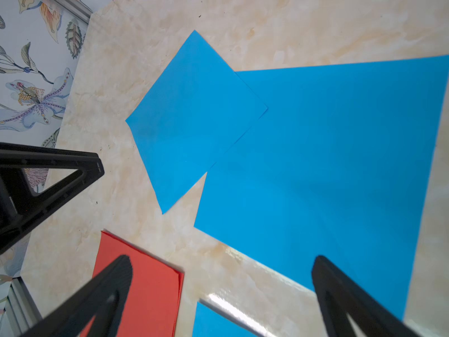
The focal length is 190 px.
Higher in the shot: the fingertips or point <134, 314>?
the fingertips
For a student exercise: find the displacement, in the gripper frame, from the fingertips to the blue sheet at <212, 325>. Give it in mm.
left: 12 mm, down: 139 mm, forward: 42 mm
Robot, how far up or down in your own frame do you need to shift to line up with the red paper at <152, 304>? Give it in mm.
down: 169 mm
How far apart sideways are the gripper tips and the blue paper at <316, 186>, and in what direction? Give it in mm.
right: 83 mm
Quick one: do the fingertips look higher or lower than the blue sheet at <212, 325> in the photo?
higher
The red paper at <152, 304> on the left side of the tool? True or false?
true
